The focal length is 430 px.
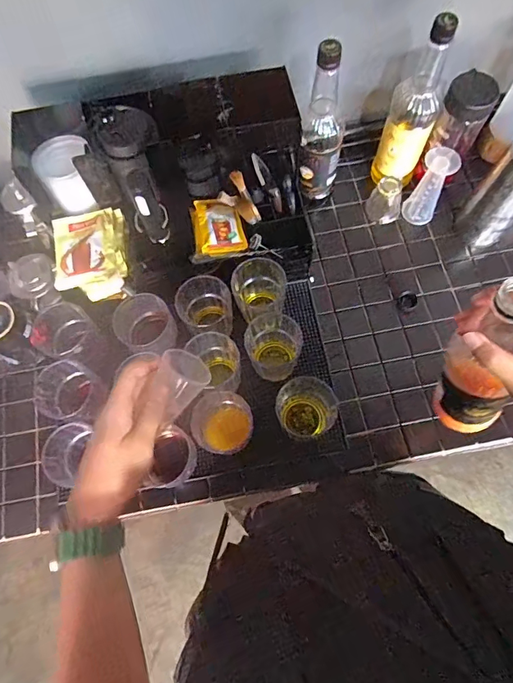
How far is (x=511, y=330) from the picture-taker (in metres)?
0.35

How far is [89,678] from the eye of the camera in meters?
0.33

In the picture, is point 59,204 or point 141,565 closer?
point 59,204

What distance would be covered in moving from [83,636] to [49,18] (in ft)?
3.76

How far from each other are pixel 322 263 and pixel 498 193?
28.1 cm

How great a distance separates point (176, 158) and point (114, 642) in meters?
0.60

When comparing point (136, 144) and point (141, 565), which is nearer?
point (136, 144)

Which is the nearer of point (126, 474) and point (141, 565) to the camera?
point (126, 474)

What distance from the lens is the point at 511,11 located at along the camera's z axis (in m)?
0.67

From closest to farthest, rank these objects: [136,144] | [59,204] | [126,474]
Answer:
[126,474] → [136,144] → [59,204]

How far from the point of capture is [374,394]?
670 millimetres

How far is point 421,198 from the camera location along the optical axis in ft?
2.43

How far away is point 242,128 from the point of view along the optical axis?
671mm

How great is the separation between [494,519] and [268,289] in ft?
4.06

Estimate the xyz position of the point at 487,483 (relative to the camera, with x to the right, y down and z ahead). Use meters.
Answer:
(0.768, 0.471, 1.433)

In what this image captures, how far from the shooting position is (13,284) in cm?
70.5

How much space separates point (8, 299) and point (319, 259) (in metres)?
0.53

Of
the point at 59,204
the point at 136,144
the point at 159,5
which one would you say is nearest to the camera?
the point at 136,144

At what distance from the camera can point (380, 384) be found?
0.68 m

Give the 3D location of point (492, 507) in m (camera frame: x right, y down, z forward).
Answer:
(0.774, 0.546, 1.413)

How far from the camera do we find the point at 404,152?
2.397 feet

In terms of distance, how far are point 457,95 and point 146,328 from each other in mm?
596

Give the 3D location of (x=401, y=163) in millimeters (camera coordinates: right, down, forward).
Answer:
(251, -310, 750)
